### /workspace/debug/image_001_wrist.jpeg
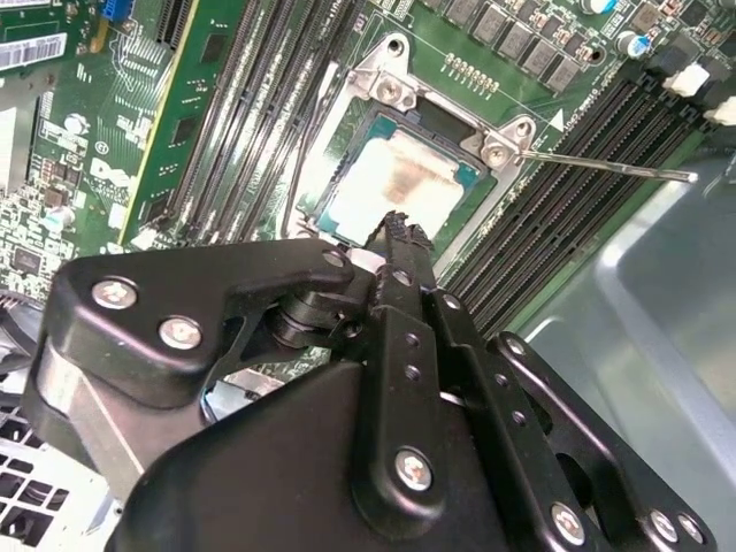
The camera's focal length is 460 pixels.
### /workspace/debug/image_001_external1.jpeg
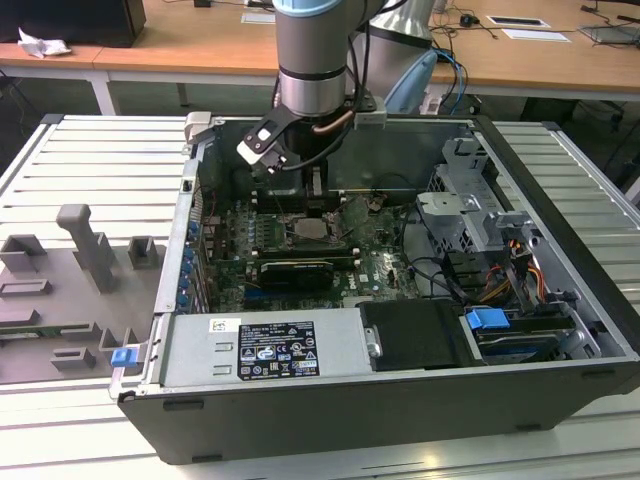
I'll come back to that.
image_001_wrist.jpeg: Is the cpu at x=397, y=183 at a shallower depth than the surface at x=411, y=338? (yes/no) No.
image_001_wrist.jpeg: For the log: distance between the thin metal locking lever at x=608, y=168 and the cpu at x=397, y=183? 7.4 cm.
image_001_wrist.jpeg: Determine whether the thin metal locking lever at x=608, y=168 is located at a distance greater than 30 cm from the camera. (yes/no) No.
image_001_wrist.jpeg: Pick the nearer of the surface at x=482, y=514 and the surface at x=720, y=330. The surface at x=482, y=514.
